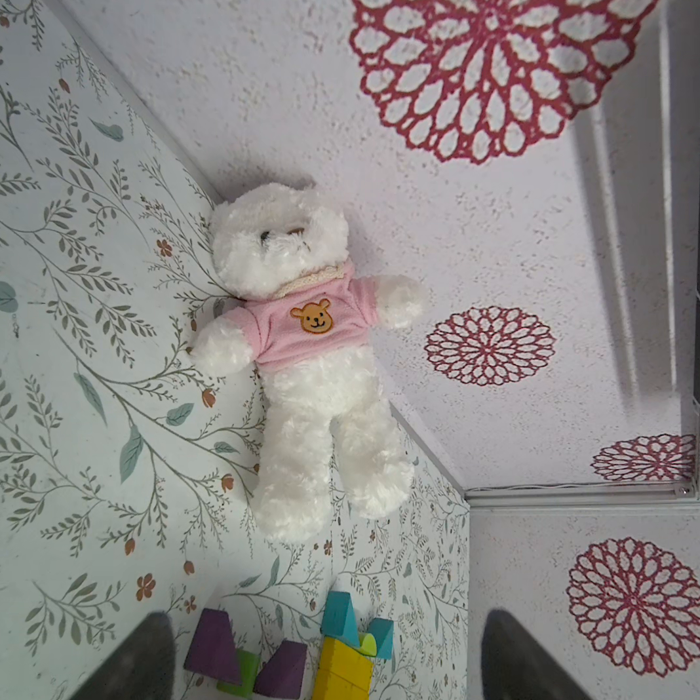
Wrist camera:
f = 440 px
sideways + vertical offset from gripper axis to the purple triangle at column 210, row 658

left 3.7 inches, down 9.1 inches

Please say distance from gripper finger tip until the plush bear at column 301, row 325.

about 12.5 inches

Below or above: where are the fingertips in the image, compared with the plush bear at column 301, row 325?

below

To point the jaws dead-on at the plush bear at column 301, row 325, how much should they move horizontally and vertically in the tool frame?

left 1.2 inches, down 1.9 inches

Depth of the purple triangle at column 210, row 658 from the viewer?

about 12.9 inches

